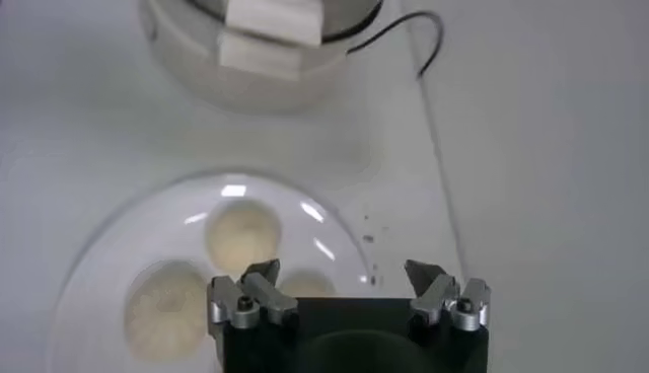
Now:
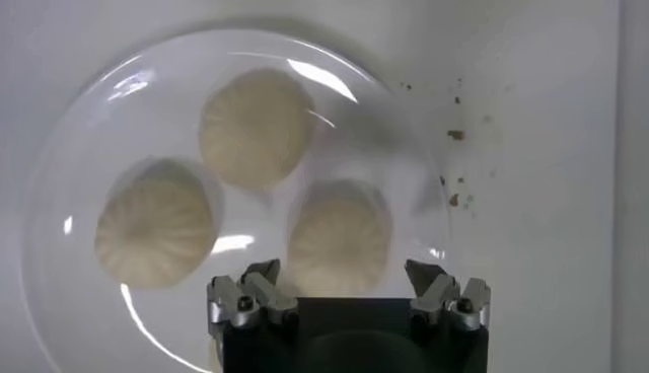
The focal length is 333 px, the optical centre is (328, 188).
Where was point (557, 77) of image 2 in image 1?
[437, 187]
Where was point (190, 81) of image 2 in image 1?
[218, 178]
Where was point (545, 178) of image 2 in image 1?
[439, 247]
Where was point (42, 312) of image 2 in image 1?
[73, 352]
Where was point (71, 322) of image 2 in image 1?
[98, 360]
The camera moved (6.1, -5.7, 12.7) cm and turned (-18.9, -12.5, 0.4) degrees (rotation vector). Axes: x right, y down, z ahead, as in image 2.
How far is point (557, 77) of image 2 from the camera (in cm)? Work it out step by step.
Same point in image 1: (437, 187)
Lens distortion: small
Without the rotation = (437, 187) rotated by (18.9, 12.5, -0.4) degrees = (536, 65)
Parallax in x = 536 − 557 = -21 px
Pixels from centre = 536 − 328 = 208 px
Depth = (focal length × move right − pixels from centre × move ahead) ÷ parallax = (333 × 6.1 − 208 × 12.7) ÷ (-21) = (2031.3 − 2641.6) ÷ (-21) = -610.3 ÷ (-21) = 29.1 cm
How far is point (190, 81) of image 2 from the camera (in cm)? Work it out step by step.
Same point in image 1: (218, 178)
Lens distortion: small
Without the rotation = (218, 178) rotated by (18.9, 12.5, -0.4) degrees = (290, 66)
Parallax in x = 290 − 190 = 100 px
Pixels from centre = 290 − 328 = -38 px
Depth = (focal length × move right − pixels from centre × move ahead) ÷ parallax = (333 × 6.1 − (-38) × 12.7) ÷ 100 = (2031.3 − (-482.6)) ÷ 100 = 2513.9 ÷ 100 = 25.1 cm
